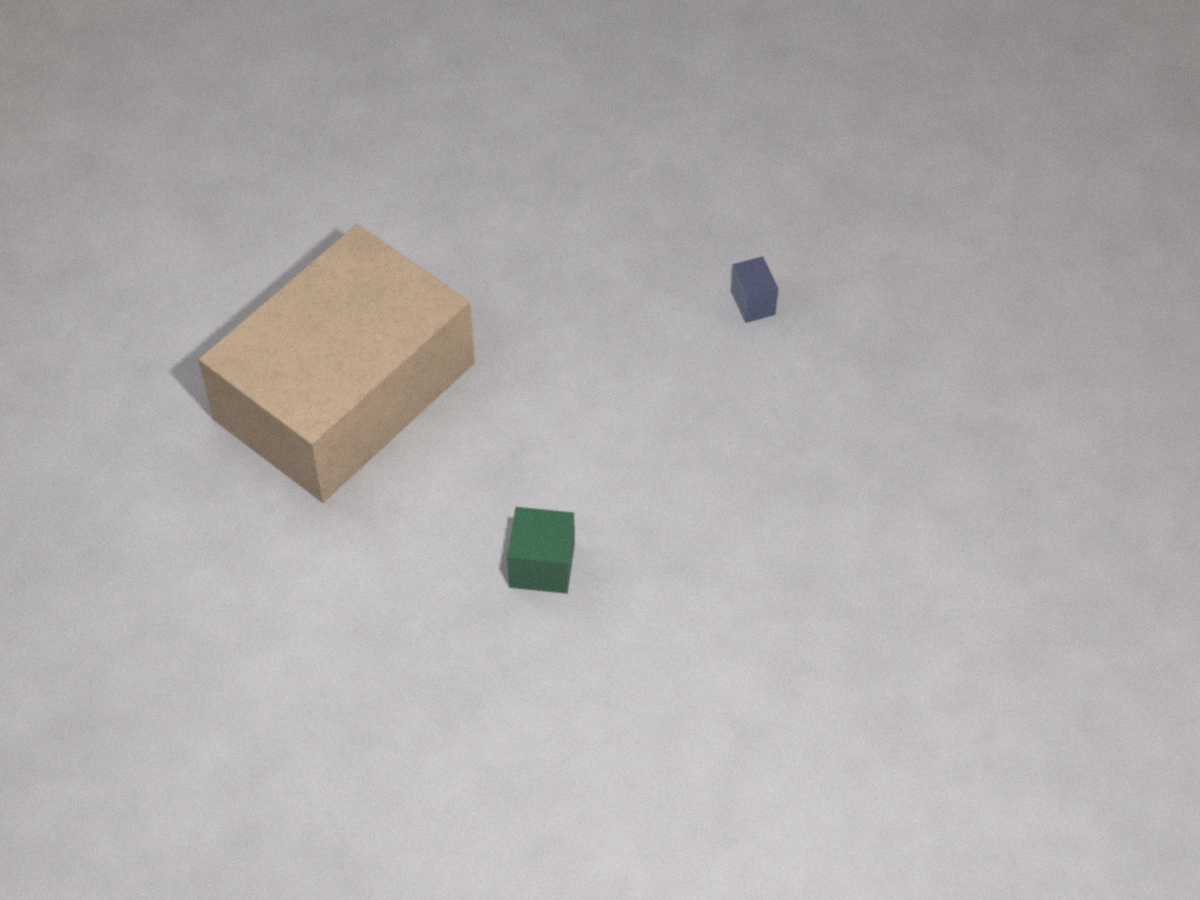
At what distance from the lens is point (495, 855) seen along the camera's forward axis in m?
1.794

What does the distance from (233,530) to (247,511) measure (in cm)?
2.2

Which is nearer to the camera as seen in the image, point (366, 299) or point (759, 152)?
point (366, 299)

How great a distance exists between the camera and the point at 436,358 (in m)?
1.995

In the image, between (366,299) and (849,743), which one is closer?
(849,743)

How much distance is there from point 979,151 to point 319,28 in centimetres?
68.2

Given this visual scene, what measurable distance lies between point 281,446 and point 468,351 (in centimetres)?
19.9

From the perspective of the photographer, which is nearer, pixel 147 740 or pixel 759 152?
pixel 147 740

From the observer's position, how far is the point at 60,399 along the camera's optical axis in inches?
80.34

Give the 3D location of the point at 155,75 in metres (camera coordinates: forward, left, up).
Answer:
(2.262, 0.449, 0.378)

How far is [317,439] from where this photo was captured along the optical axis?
1903 mm

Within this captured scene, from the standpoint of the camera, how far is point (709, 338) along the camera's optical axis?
2.079 meters

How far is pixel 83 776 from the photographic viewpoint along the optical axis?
183.2 cm

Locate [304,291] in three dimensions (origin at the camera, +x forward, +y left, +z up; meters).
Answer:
(1.990, 0.262, 0.141)

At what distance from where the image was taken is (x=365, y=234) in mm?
2027

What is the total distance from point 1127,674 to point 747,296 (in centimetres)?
48.3

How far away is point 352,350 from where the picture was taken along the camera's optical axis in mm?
1954
